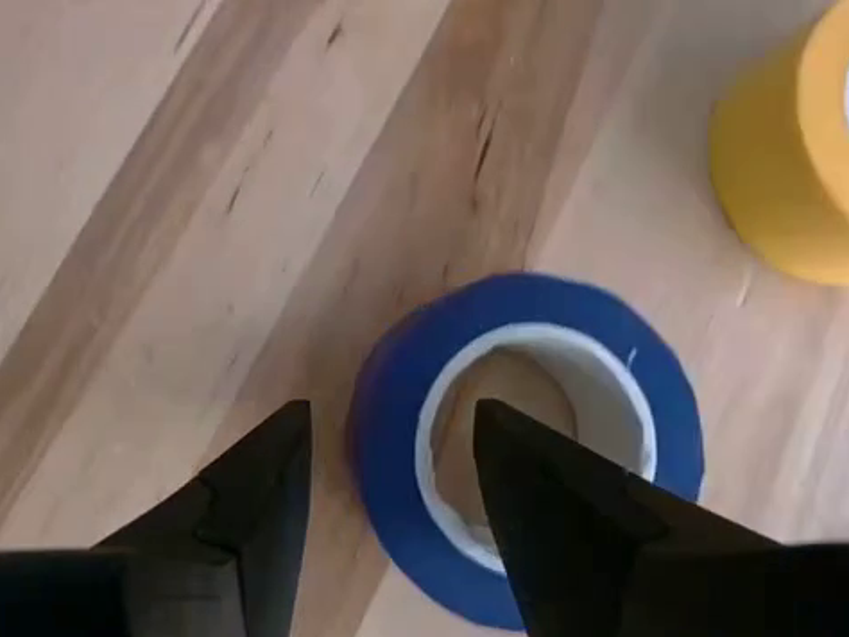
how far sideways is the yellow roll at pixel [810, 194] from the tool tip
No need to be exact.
Right: 0.08m
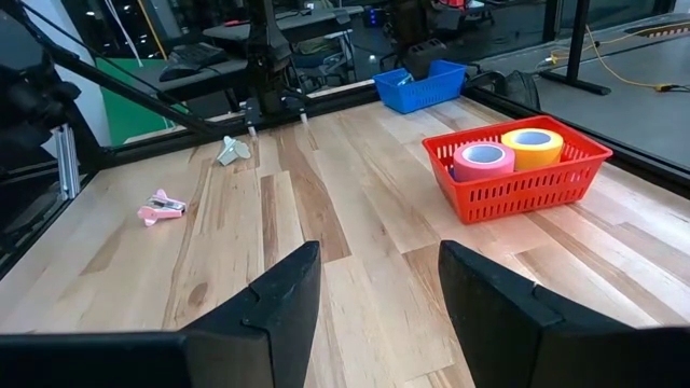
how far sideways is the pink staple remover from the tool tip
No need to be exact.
Left: 0.26m
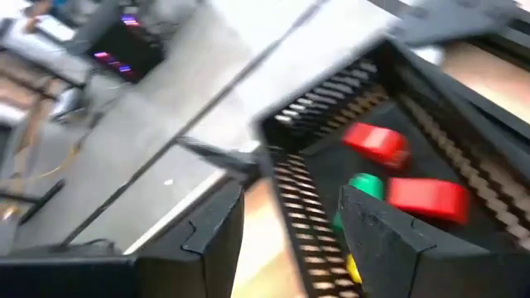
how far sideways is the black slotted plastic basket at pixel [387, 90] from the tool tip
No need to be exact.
Right: 0.08m
